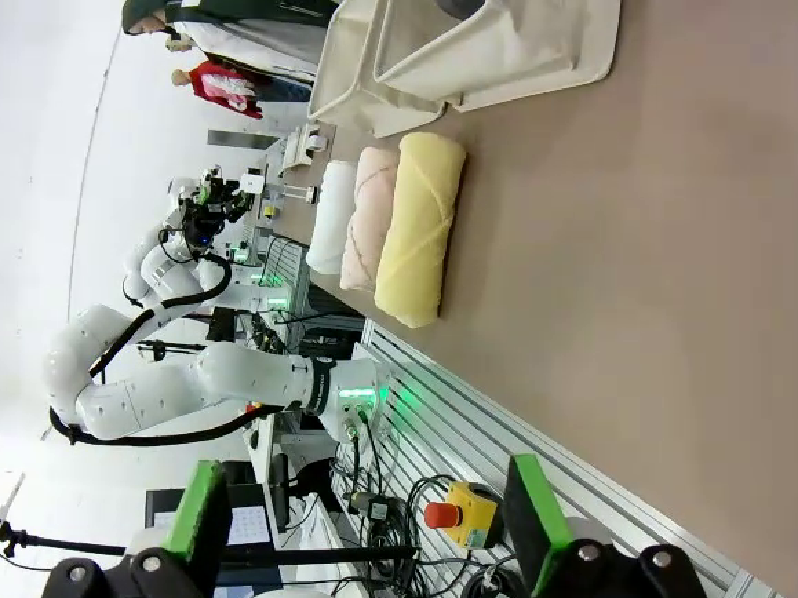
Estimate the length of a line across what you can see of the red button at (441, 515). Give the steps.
Actual size ≈ 5.1 cm
Endpoints: (425, 515), (461, 515)
Size in pixels = 461 − 425 = 36 px
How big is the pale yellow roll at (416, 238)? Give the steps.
Actual size ≈ 22.5 cm
Endpoints: (402, 322), (435, 135)
Size in pixels = √((435 − 402)² + (322 − 135)²) = 190 px
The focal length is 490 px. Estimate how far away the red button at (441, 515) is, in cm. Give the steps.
Distance from the camera = focal length × actual size ÷ size in pixels = 490 × 5.1 ÷ 36 = 69.4 cm
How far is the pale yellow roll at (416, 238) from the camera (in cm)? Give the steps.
Distance from the camera = focal length × actual size ÷ size in pixels = 490 × 22.5 ÷ 190 = 58.0 cm
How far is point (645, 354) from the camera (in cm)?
31.4
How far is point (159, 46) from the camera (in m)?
3.669
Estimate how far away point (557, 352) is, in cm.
40.1
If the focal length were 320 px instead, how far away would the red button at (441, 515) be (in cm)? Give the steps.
Distance from the camera = focal length × actual size ÷ size in pixels = 320 × 5.1 ÷ 36 = 45.3 cm
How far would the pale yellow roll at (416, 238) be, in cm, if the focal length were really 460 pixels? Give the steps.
Distance from the camera = focal length × actual size ÷ size in pixels = 460 × 22.5 ÷ 190 = 54.5 cm
